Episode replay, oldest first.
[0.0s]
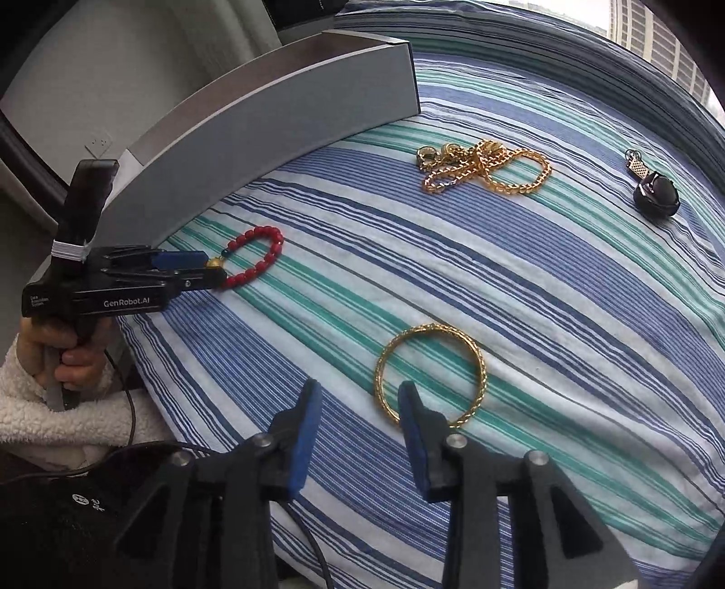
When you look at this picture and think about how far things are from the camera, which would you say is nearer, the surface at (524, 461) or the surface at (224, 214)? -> the surface at (524, 461)
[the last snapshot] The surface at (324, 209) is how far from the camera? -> 235 millimetres
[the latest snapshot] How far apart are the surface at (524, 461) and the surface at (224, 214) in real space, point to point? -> 326 millimetres
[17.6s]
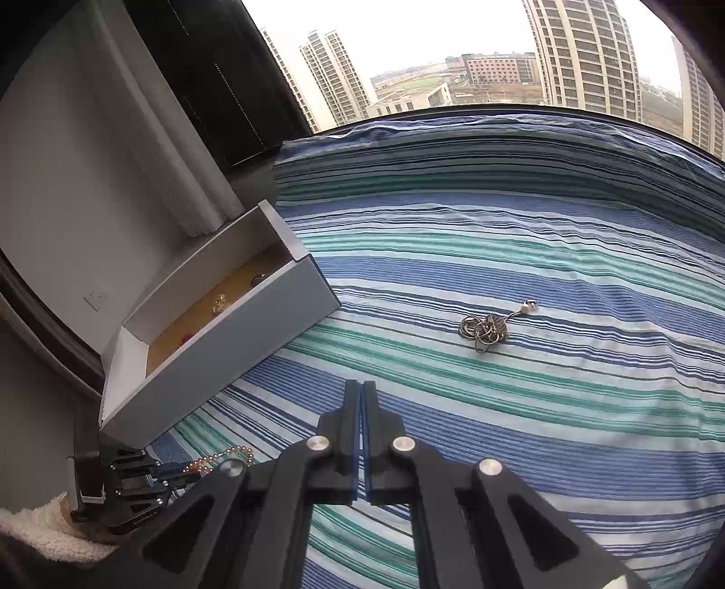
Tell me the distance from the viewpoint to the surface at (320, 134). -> 710 millimetres
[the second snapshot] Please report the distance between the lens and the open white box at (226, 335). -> 354 millimetres
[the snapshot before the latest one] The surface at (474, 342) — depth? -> 158 millimetres
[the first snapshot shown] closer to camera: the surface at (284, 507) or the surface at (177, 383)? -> the surface at (284, 507)
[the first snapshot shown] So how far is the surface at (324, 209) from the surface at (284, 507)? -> 239 millimetres
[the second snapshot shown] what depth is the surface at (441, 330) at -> 333 millimetres
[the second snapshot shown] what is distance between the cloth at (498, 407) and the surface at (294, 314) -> 287 millimetres
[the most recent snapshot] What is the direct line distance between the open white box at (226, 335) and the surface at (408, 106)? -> 667 millimetres
